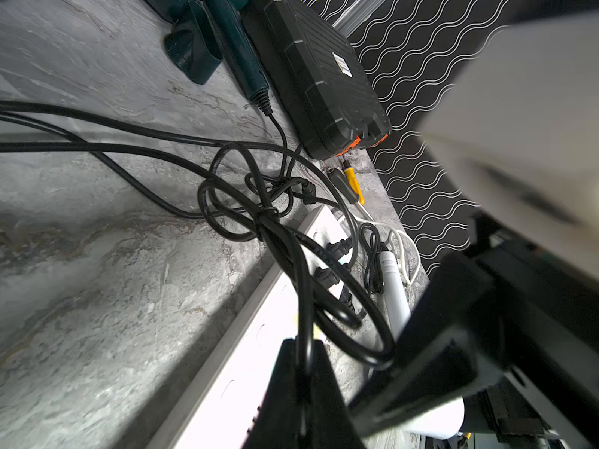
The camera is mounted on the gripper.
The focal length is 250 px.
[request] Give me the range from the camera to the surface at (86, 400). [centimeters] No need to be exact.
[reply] approx. 14 centimeters
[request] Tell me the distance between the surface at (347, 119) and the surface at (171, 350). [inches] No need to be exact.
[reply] approx. 14 inches
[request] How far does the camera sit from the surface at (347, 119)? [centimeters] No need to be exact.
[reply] approx. 38 centimeters
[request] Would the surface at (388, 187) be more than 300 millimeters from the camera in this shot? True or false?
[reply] true
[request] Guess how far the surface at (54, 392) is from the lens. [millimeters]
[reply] approx. 131 millimeters
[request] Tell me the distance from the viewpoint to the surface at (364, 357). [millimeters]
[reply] approx. 94 millimeters
